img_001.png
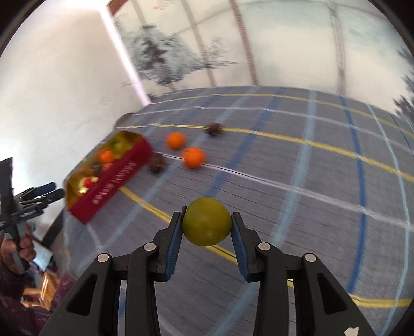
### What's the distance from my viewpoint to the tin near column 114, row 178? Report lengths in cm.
approx. 28 centimetres

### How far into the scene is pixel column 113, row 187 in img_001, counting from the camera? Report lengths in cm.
approx. 29 centimetres

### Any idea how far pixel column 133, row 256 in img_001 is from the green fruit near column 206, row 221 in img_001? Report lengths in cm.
approx. 5 centimetres

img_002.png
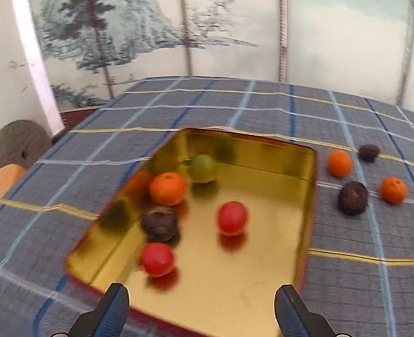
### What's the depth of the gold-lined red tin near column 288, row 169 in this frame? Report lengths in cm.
approx. 32 centimetres

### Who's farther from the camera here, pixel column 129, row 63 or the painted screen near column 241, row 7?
pixel column 129, row 63

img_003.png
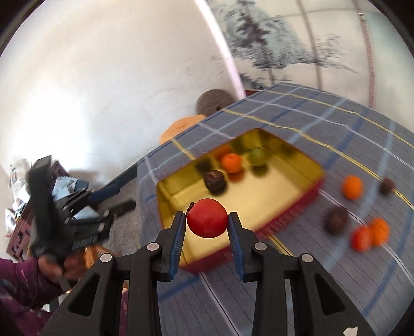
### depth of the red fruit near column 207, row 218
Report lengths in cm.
approx. 11 centimetres

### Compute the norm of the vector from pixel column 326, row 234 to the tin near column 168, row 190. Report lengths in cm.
approx. 28 centimetres

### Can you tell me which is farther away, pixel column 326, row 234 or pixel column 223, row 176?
pixel column 223, row 176

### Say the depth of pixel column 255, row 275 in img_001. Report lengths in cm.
approx. 6 centimetres

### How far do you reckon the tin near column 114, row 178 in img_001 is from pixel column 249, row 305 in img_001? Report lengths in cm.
approx. 31 centimetres

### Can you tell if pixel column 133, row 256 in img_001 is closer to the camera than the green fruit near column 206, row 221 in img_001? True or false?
true

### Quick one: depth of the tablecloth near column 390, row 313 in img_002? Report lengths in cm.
approx. 16 centimetres

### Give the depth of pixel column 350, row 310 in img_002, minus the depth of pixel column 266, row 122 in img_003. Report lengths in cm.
-22 centimetres

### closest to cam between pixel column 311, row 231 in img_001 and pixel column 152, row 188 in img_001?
pixel column 311, row 231 in img_001

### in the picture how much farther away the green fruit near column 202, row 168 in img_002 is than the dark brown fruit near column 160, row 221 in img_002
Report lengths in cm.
approx. 6 centimetres

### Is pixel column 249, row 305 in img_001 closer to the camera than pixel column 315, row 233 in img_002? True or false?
true

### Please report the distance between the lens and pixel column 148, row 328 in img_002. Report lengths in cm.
approx. 17 centimetres

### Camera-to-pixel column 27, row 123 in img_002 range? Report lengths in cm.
approx. 136 centimetres

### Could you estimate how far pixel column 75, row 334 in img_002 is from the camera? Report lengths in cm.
approx. 6 centimetres

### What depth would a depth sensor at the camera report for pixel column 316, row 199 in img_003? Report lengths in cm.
approx. 20 centimetres

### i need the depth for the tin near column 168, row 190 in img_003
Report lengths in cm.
approx. 31 centimetres

